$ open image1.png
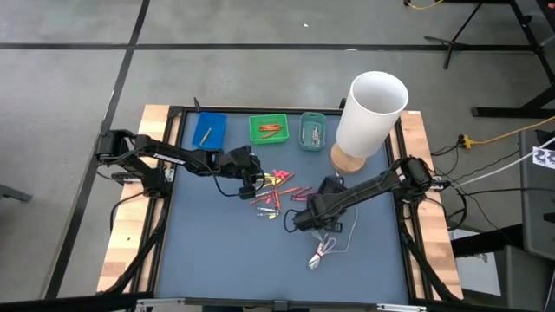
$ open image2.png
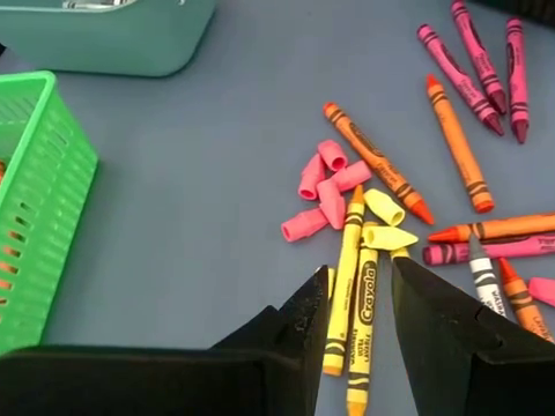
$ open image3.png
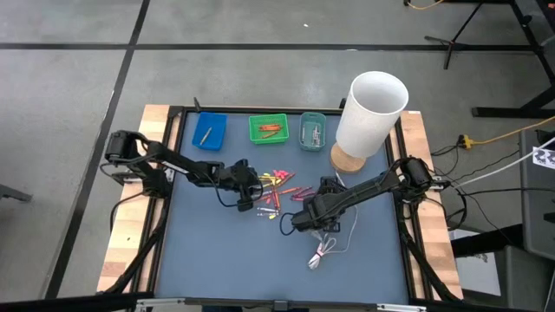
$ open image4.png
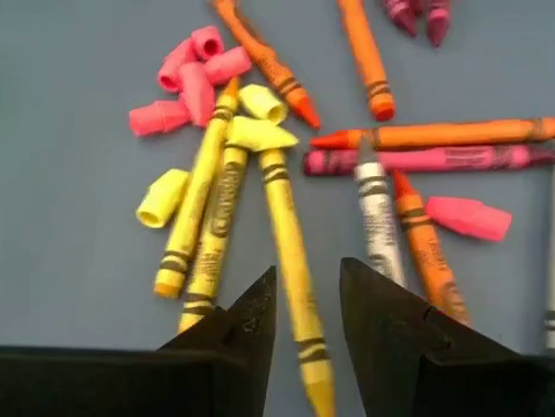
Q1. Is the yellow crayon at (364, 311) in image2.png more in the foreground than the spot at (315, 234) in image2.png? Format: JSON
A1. {"value": true}

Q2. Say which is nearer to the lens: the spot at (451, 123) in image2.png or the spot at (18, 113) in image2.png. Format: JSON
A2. {"value": "spot at (451, 123) in image2.png"}

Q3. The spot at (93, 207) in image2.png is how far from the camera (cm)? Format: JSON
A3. {"value_cm": 22.9}

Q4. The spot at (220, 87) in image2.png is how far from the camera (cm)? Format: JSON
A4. {"value_cm": 25.1}

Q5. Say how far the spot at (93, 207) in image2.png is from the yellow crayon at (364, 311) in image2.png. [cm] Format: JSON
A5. {"value_cm": 16.6}

